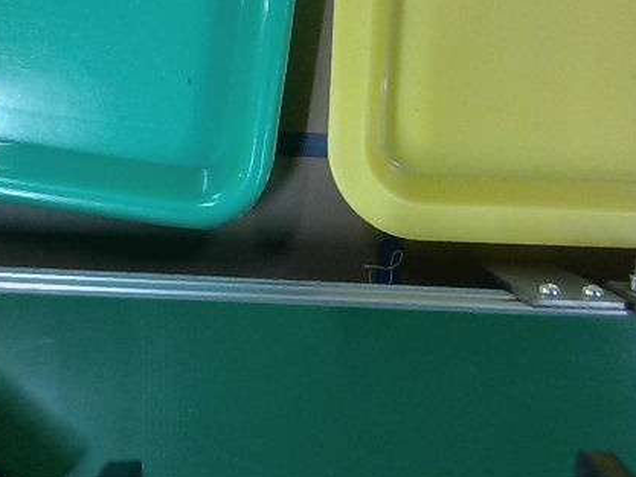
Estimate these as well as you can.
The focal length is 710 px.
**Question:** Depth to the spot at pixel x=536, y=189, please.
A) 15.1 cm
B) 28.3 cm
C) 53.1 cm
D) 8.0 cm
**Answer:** B

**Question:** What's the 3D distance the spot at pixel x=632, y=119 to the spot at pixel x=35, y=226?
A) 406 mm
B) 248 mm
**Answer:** B

